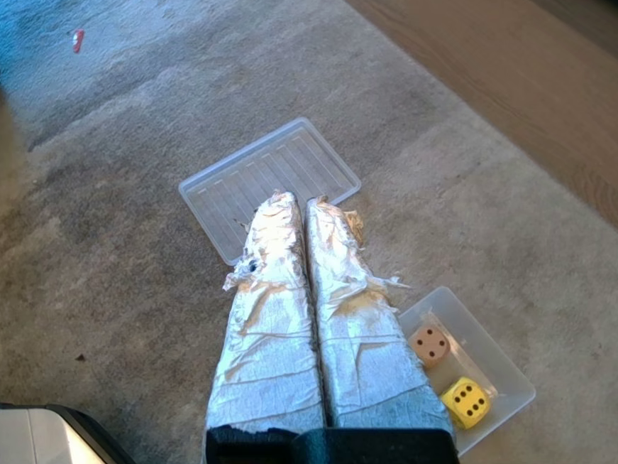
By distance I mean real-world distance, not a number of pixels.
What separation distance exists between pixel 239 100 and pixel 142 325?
1.520ft

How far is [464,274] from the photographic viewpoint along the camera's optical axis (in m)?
0.746

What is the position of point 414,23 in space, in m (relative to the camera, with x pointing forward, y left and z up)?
(0.988, -0.216, 0.438)

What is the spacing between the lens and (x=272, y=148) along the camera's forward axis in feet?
2.727

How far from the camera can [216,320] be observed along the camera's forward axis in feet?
2.273

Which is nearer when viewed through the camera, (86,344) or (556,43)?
(86,344)

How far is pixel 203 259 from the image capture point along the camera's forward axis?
0.734 metres

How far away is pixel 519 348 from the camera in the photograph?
2.298 feet

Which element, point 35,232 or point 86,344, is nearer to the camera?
point 86,344

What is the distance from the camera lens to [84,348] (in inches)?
26.12

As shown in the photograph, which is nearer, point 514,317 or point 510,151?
point 514,317

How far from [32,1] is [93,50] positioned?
23.8 centimetres

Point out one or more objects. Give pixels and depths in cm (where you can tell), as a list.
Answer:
- yellow die [465,401]: 61.2 cm
- clear box [505,375]
- beige die [430,346]: 64.0 cm

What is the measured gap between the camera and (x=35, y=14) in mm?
963

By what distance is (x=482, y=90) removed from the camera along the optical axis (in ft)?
3.005

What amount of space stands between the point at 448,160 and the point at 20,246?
764 mm

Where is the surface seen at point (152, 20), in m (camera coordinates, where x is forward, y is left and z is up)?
(0.964, 0.346, 0.462)

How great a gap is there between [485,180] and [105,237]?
665 mm
